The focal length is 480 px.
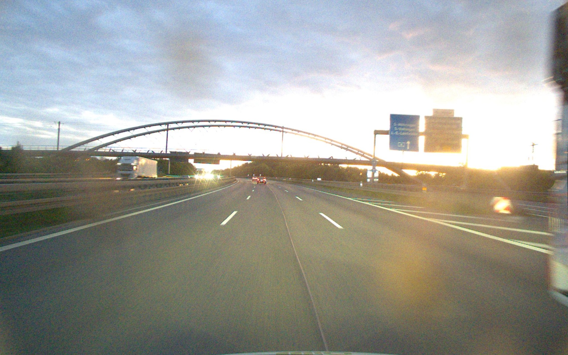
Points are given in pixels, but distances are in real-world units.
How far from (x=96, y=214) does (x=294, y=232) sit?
907cm

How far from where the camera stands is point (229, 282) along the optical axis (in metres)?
7.10

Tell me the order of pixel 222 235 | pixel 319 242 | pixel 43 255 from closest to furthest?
pixel 43 255 < pixel 319 242 < pixel 222 235

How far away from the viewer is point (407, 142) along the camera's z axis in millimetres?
63734

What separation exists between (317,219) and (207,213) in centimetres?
503

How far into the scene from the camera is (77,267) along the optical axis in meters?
8.00

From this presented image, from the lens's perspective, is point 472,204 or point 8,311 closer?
point 8,311

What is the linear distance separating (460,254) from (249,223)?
7.65 m

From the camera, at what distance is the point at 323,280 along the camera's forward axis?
713cm

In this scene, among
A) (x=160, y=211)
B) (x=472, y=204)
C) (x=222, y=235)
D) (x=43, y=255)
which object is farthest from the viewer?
(x=472, y=204)

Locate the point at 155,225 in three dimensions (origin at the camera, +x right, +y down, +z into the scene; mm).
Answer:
(-4058, 1490, 14592)

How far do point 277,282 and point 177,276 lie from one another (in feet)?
5.33

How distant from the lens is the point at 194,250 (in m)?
10.0

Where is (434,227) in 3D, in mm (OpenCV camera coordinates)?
(4643, 1595, 15242)

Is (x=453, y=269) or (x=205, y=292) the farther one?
(x=453, y=269)

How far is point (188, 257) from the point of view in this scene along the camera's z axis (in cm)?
919

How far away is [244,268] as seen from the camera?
8.06 m

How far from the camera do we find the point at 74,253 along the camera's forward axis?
9350mm

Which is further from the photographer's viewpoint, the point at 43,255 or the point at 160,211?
the point at 160,211

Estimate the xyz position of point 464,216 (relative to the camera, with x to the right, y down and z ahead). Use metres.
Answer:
(7.17, 1.63, 19.55)

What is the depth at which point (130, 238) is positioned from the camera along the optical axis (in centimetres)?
1162

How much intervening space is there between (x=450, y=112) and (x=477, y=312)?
205 ft

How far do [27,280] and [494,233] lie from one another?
1161cm
